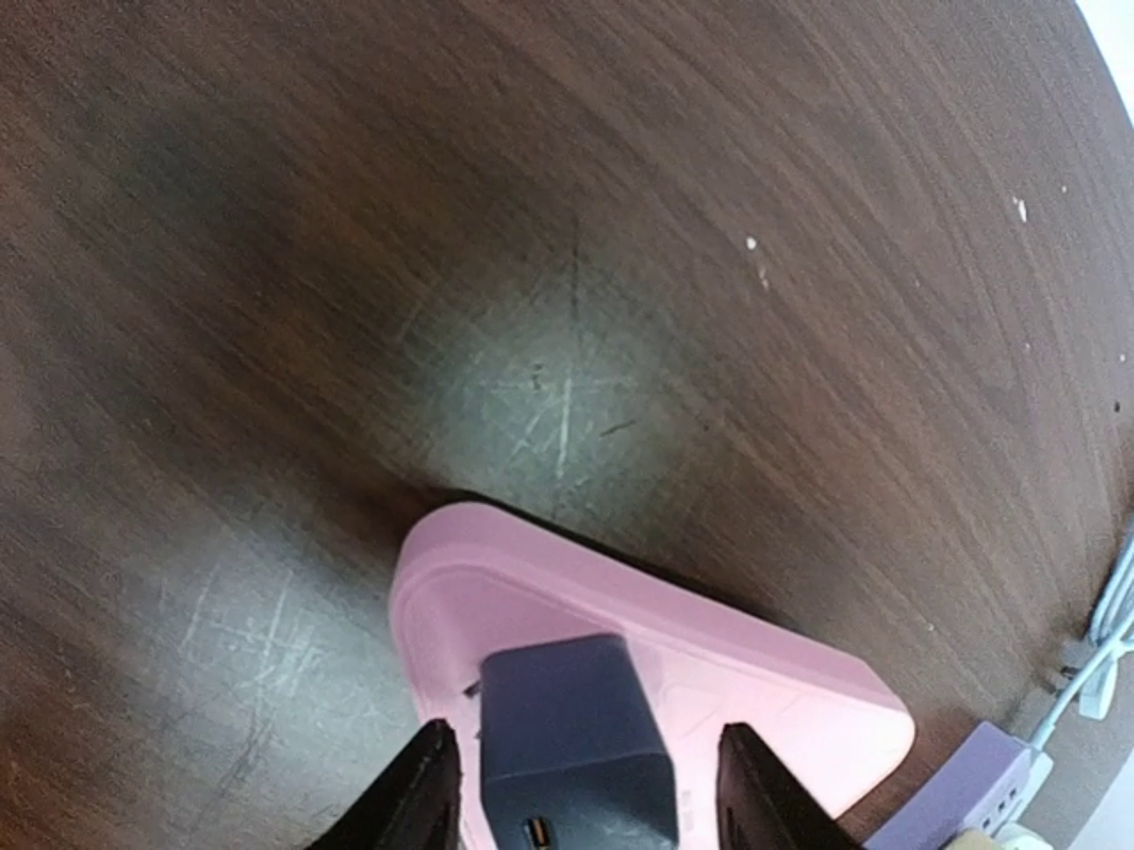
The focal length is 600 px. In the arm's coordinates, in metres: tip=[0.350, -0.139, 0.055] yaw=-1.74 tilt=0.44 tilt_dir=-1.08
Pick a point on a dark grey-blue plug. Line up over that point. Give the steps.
Dark grey-blue plug: at (576, 769)
Spot straight below the gripper: (589, 751)
Gap right in the image: about -0.008 m
Gap up in the image: about 0.011 m (measured parallel to the ground, though from here the point appears below the landing spot)
Image right, in the arm's axes = (cos(yaw), sin(yaw)) = (cos(-1.74), sin(-1.74)) = (-0.168, -0.986)
Image up, in the arm's axes = (-sin(yaw), cos(yaw)) = (0.986, -0.168)
Move = gap right * image right + gap up * image up = -0.008 * (-0.168, -0.986) + 0.011 * (0.986, -0.168) = (0.012, 0.006) m
New position = tip + move = (0.350, -0.139) + (0.012, 0.006) = (0.362, -0.133) m
Length of the move = sqrt(0.012^2 + 0.006^2) = 0.013 m
Lined up before moving (within 0.02 m)? 0.013 < 0.02, so yes
